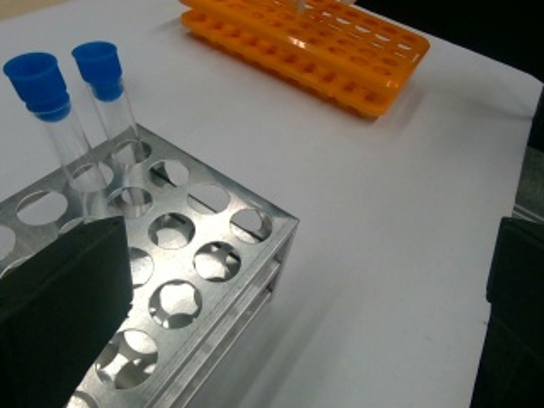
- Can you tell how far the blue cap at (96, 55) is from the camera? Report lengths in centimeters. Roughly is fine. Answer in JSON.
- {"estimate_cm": 14}
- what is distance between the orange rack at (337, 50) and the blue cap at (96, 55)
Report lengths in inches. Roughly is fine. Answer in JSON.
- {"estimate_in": 10}
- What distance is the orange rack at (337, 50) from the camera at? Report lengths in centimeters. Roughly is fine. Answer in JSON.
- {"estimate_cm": 34}
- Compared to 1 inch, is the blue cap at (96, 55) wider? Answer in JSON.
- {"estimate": false}
